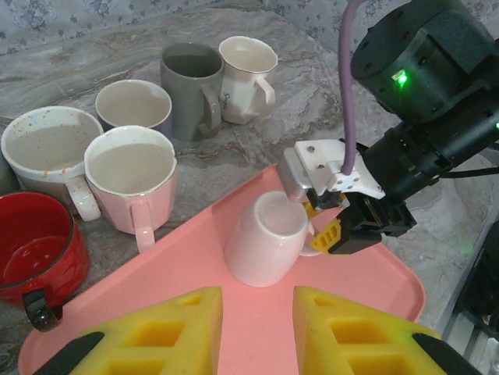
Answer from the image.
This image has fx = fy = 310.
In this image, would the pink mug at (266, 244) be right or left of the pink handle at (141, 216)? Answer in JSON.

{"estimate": "right"}

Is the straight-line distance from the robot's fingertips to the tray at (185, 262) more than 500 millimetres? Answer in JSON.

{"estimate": false}

